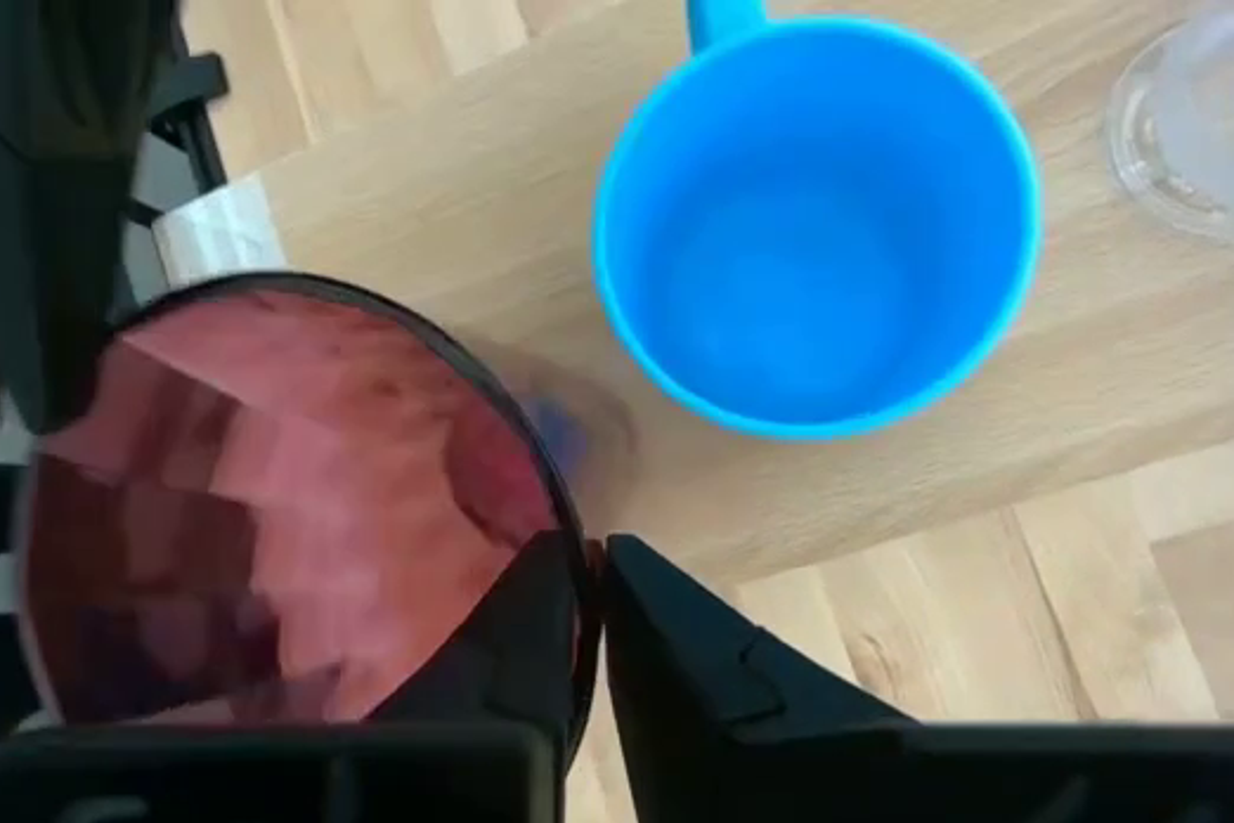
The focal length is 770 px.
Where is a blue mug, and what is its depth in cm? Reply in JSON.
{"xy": [814, 225], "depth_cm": 22.0}
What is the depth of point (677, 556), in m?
0.248
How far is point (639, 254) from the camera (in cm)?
19.6
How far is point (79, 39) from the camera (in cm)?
8.5
